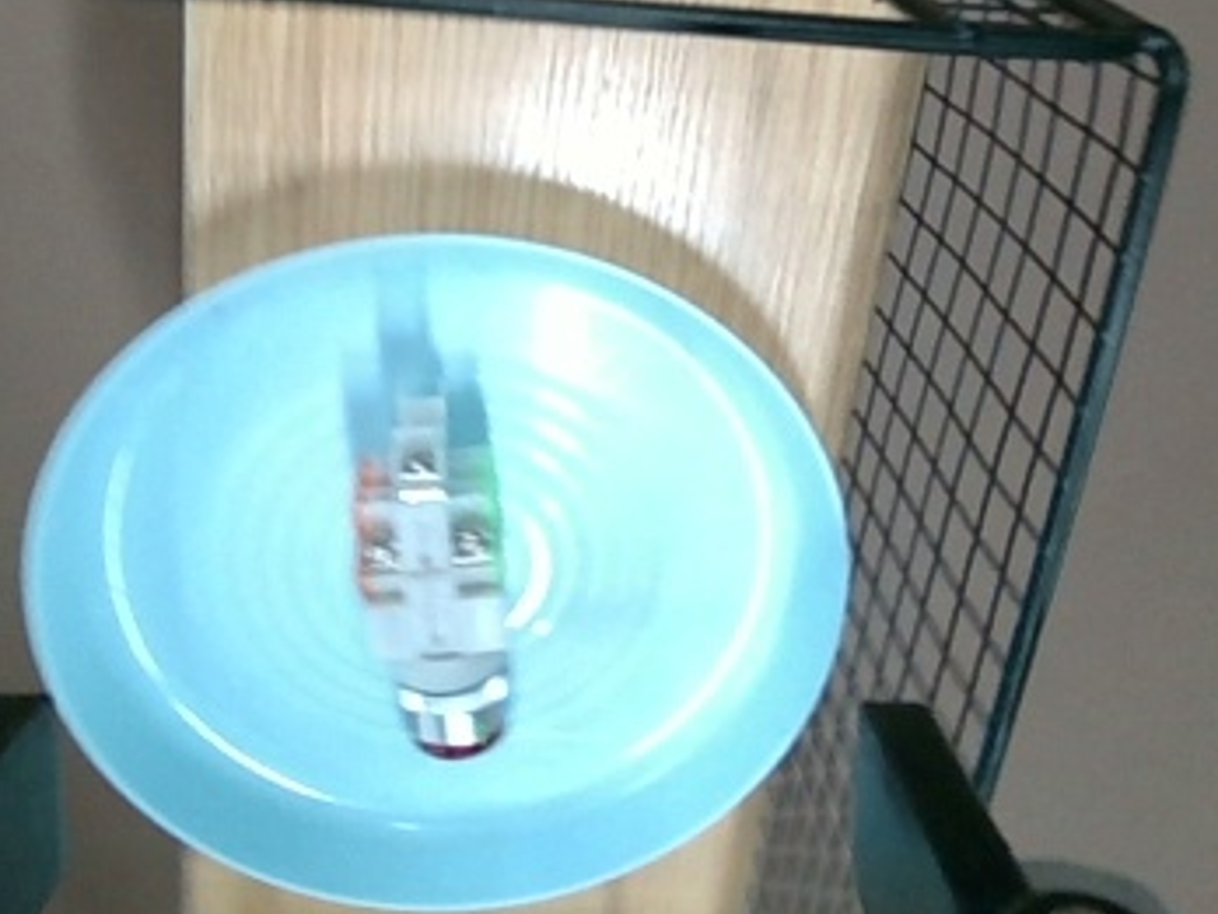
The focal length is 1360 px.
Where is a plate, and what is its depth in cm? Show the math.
Location: (236, 618)
Opposite edges: (26, 572), (845, 572)
Apparent size = 845 − 26 = 819 px
True size ≈ 18.3 cm
Depth = focal length × true size ÷ apparent size = 1360 × 18.3 ÷ 819 = 30.4 cm
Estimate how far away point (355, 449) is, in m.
0.310
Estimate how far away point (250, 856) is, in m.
0.335
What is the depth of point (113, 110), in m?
0.437
